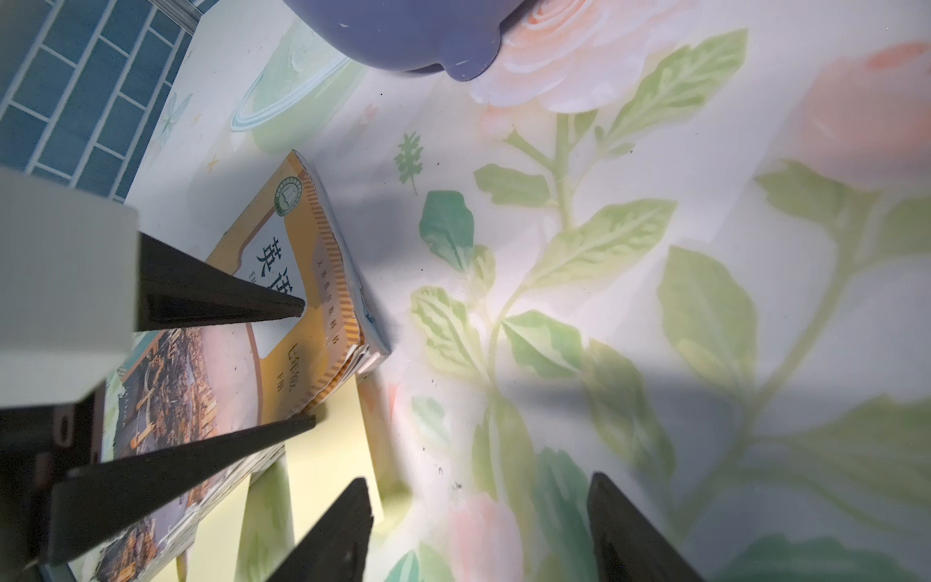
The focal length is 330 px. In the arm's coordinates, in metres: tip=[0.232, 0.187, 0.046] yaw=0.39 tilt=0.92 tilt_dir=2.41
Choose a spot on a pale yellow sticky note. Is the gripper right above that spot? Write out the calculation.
Pale yellow sticky note: pixel (328, 455)
Going straight down, the gripper lands at: (519, 472)
Offset right in the image ≈ -0.100 m
Offset up in the image ≈ 0.001 m
Image right, in the arm's axes = (cos(yaw), sin(yaw)) = (cos(0.39), sin(0.39)) = (0.925, 0.380)
Image up, in the arm's axes = (-sin(yaw), cos(yaw)) = (-0.380, 0.925)
Move = offset right × image right + offset up × image up = -0.100 × (0.925, 0.380) + 0.001 × (-0.380, 0.925) = (-0.093, -0.037) m
New position = tip + move = (0.232, 0.187) + (-0.093, -0.037) = (0.139, 0.150) m
Length of the move = √((-0.093)² + (-0.037)²) = 0.100 m
Lined up (within 0.02 m)? 0.100 ≥ 0.02, so no
